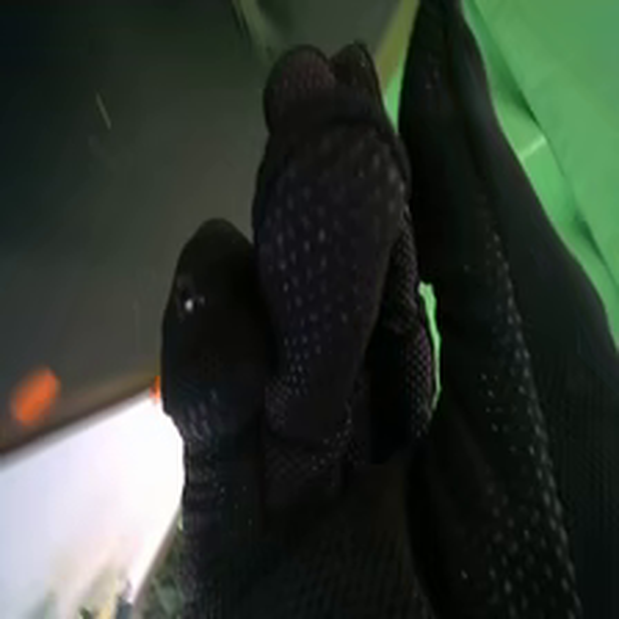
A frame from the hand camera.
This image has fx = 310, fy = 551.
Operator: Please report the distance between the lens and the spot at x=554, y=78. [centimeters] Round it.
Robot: 99 centimeters
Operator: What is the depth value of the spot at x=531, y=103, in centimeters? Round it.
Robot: 100 centimeters
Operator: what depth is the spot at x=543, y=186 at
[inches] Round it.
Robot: 39 inches
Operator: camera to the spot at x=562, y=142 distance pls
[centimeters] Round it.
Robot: 98 centimeters
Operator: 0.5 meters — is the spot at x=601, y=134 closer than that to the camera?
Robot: no
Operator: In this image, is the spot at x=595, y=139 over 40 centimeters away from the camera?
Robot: yes
